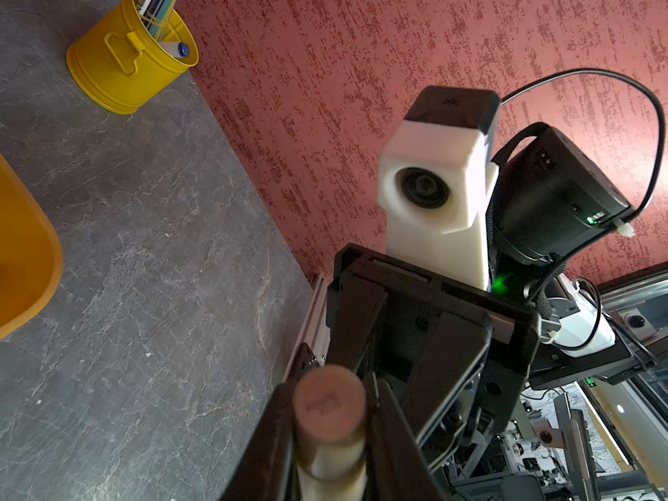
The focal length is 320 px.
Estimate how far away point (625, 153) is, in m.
0.614
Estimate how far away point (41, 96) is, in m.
0.338
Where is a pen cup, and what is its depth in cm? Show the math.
Position in the image: (121, 67)
Opposite edges: (83, 90), (179, 16)
Apparent span = √((179 − 83)² + (90 − 16)²) = 121 px
Physical span ≈ 14.6 cm
Depth = focal length × physical span ÷ apparent span = 320 × 14.6 ÷ 121 = 38.6 cm
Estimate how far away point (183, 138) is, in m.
0.528
